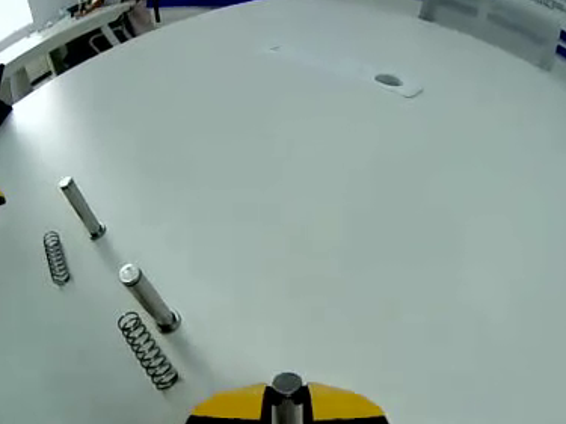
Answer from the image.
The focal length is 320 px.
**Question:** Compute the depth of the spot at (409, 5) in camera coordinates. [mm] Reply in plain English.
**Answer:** In camera coordinates, the spot at (409, 5) has a depth of 1674 millimetres.

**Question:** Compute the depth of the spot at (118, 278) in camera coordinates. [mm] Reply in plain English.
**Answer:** In camera coordinates, the spot at (118, 278) has a depth of 203 millimetres.

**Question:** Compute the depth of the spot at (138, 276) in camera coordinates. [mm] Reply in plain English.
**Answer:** In camera coordinates, the spot at (138, 276) has a depth of 137 millimetres.

